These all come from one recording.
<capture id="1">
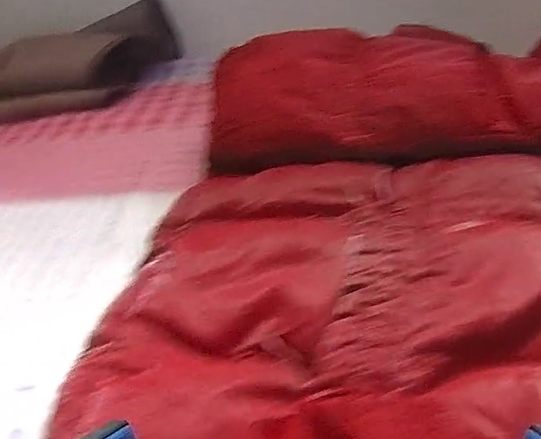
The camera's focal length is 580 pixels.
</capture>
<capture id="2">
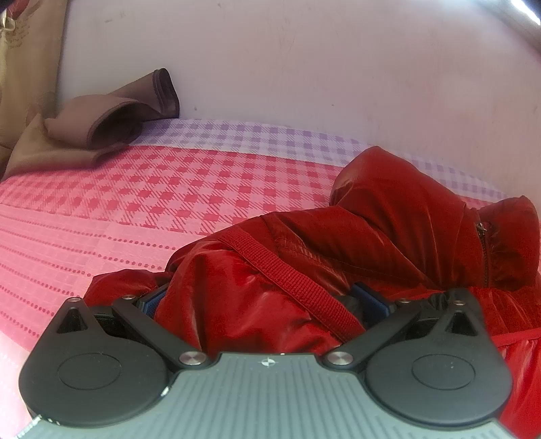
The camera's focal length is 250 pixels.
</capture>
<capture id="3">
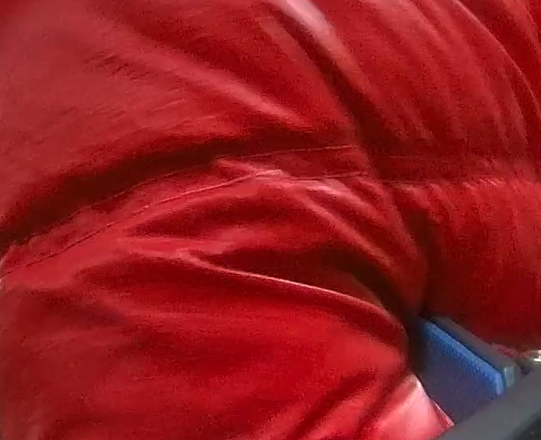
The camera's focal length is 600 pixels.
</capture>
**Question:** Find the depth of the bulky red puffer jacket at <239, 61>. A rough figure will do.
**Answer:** 11 cm

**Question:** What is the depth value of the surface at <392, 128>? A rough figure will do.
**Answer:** 12 cm

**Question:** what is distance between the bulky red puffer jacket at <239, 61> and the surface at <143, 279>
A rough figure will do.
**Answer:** 5 cm

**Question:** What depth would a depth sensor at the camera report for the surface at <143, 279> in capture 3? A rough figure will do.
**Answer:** 10 cm

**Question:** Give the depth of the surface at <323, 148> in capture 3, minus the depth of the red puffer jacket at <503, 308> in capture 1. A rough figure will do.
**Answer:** -8 cm

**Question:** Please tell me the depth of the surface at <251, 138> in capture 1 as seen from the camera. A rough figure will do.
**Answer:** 36 cm

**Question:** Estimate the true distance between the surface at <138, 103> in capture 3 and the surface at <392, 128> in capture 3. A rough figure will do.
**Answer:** 5 cm

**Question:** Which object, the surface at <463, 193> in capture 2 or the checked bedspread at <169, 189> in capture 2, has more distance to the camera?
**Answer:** The surface at <463, 193> in capture 2

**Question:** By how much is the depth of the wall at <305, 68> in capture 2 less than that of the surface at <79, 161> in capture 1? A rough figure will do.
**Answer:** 14 cm

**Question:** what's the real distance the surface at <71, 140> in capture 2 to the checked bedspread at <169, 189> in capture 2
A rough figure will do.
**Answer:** 21 cm

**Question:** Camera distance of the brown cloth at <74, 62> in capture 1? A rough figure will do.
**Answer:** 61 cm

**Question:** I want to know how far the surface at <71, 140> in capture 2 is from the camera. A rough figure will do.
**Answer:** 27 cm

